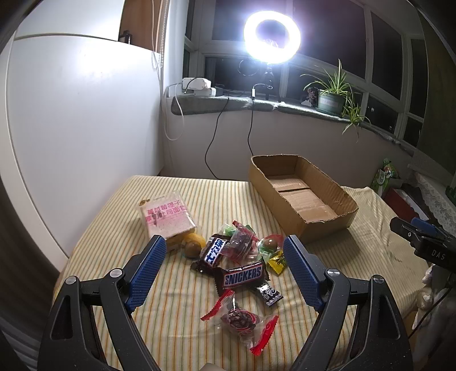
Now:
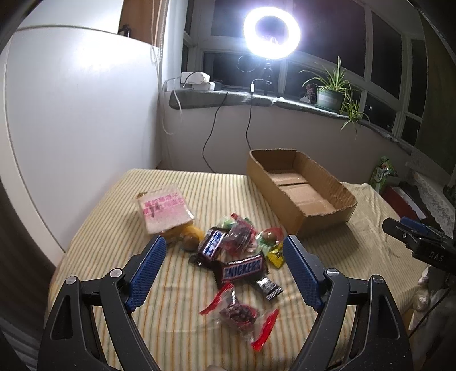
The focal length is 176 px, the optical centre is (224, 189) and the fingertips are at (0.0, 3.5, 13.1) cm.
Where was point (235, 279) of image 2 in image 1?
[235, 285]
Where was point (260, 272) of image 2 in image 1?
[261, 279]
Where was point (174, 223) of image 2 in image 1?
[176, 230]
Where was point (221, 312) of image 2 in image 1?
[222, 318]
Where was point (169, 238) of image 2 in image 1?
[171, 245]
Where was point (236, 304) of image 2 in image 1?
[237, 310]
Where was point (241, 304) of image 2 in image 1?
[242, 310]
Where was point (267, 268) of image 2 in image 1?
[267, 275]
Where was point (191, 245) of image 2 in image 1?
[193, 252]
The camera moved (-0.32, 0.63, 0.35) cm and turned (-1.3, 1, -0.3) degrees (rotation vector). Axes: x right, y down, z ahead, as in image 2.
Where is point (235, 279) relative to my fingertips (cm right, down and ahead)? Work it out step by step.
Match in image 1: (235, 285)
Lens distortion: too large to triangulate
Depth by eye ≈ 20.6 cm
Right of the camera ≈ 1.4 cm
Down from the camera ≈ 11.6 cm
From the fingertips = (right, down, depth) − fingertips = (1.4, 11.6, 20.6) − (0.0, 3.5, 13.1) = (1.4, 8.1, 7.5) cm
Is that point where the fingertips would close? no
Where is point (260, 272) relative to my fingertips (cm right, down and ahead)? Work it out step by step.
Match in image 1: (261, 279)
Lens distortion: too large to triangulate
Depth by eye ≈ 21.7 cm
Right of the camera ≈ 4.9 cm
Down from the camera ≈ 11.3 cm
From the fingertips = (right, down, depth) − fingertips = (4.9, 11.3, 21.7) − (0.0, 3.5, 13.1) = (4.9, 7.8, 8.6) cm
Is that point where the fingertips would close? no
